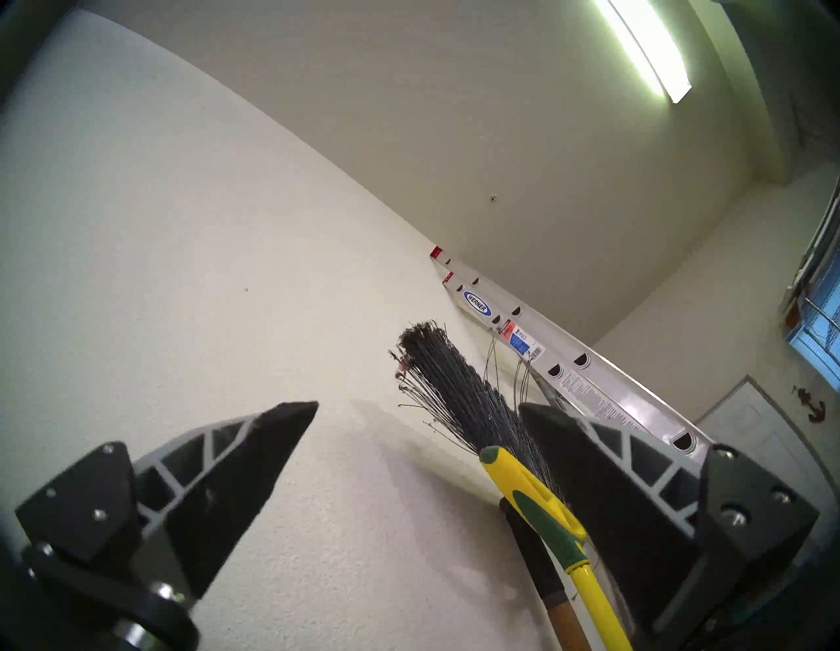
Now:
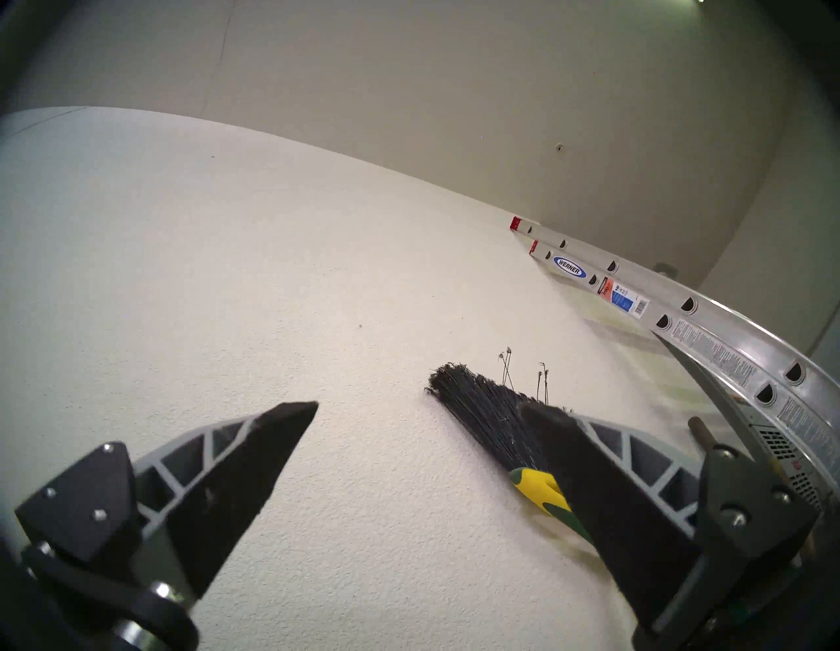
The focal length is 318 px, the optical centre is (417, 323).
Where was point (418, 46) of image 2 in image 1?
[396, 55]
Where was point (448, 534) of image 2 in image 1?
[297, 559]
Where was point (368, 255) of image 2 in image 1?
[280, 225]
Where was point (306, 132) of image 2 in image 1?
[257, 94]
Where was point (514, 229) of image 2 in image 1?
[433, 257]
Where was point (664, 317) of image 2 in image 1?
[557, 366]
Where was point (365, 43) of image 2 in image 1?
[347, 32]
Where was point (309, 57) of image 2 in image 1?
[289, 24]
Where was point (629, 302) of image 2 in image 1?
[526, 347]
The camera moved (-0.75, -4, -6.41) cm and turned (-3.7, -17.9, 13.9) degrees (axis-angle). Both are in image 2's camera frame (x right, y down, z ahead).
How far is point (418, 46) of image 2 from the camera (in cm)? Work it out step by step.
Match in image 1: (396, 55)
Lens distortion: too large to triangulate
Depth by eye ≈ 153.1 cm
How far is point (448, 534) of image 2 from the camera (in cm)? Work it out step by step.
Match in image 1: (297, 559)
Lens distortion: too large to triangulate
Depth by eye ≈ 34.7 cm
